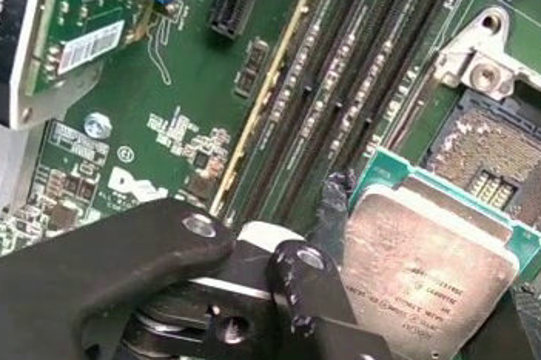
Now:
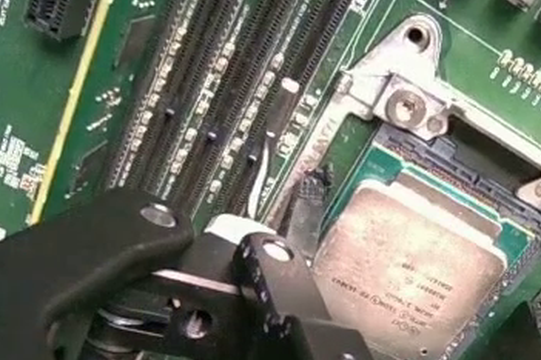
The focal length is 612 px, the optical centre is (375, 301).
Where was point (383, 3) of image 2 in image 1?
[466, 0]
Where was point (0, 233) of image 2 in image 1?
[163, 192]
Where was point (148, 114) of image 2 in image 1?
[287, 92]
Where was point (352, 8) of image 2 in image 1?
[444, 4]
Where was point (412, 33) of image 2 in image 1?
[487, 20]
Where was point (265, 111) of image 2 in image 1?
[379, 85]
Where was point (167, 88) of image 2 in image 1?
[305, 71]
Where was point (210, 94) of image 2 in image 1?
[335, 74]
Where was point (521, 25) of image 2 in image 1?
out of view
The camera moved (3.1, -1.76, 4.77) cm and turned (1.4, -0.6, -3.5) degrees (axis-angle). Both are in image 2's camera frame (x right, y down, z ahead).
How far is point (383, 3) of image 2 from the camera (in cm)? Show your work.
In image 1: (466, 0)
Lens distortion: small
Corrected for the turn = (466, 0) rotated by (-1.4, 0.6, 3.5) degrees = (489, 24)
Shift in x = 489 − 383 = 106 px
Pixels from centre = 489 − 375 = 114 px
Depth = (focal length × move right − pixels from centre × move ahead) ÷ shift = (612 × 3.1 − 114 × 4.77) ÷ 106 = (1897.2 − 543.78) ÷ 106 = 1353.42 ÷ 106 = 12.8 cm
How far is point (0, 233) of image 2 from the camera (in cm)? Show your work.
In image 1: (163, 192)
Lens distortion: small
Corrected for the turn = (163, 192) rotated by (-1.4, 0.6, 3.5) degrees = (178, 195)
Shift in x = 178 − 0 = 178 px
Pixels from centre = 178 − 375 = -197 px
Depth = (focal length × move right − pixels from centre × move ahead) ÷ shift = (612 × 3.1 − (-197) × 4.77) ÷ 178 = (1897.2 − (-939.69)) ÷ 178 = 2836.89 ÷ 178 = 15.9 cm
